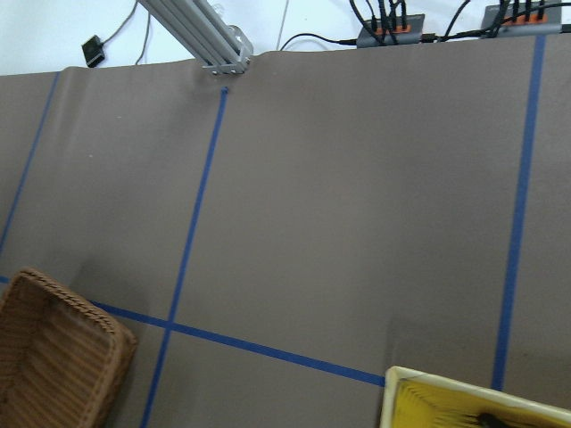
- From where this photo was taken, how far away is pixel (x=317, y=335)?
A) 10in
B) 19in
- B
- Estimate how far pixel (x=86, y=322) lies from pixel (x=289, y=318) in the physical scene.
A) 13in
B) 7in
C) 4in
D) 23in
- A
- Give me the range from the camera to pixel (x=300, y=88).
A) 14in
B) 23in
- B
